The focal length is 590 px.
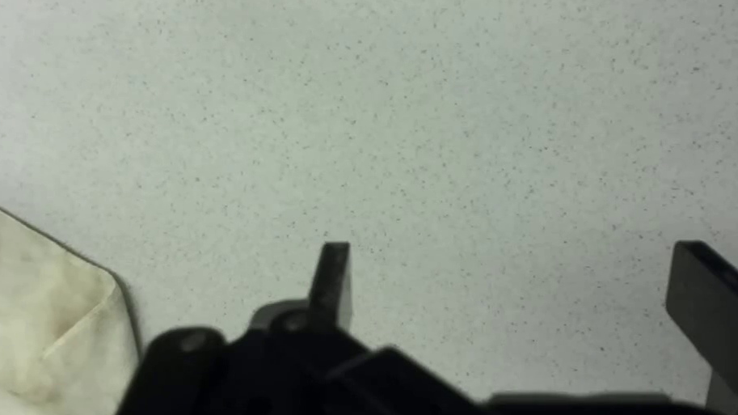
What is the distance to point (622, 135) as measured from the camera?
1.139 feet

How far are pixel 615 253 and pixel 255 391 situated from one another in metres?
0.305

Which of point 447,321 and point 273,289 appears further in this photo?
point 273,289

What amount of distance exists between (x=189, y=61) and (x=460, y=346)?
27.9cm

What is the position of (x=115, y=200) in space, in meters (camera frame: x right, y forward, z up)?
(-0.201, 0.480, 0.006)

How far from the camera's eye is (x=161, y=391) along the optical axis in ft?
0.322

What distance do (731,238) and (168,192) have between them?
388 mm

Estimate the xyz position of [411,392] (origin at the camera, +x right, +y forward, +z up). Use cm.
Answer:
(0.6, 9.0, -2.8)

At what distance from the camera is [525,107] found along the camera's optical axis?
0.362 metres

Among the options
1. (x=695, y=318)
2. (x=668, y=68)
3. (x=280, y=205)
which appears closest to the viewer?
(x=695, y=318)

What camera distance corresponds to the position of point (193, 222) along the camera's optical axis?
0.462m

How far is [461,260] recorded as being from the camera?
398 millimetres

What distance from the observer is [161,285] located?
0.488 meters

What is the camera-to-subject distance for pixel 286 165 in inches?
16.71

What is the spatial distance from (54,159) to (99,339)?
0.494 feet

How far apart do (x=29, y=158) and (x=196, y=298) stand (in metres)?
0.180

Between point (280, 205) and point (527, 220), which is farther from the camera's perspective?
point (280, 205)

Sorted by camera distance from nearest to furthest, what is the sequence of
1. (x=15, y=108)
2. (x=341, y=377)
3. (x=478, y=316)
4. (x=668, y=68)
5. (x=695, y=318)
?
(x=341, y=377) → (x=695, y=318) → (x=668, y=68) → (x=478, y=316) → (x=15, y=108)

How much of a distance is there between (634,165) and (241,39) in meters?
0.272

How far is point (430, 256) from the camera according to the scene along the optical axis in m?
0.404

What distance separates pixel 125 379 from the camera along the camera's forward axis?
51.2cm

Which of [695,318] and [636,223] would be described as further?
[636,223]

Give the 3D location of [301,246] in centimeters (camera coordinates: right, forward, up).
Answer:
(-4.9, 43.6, -2.8)
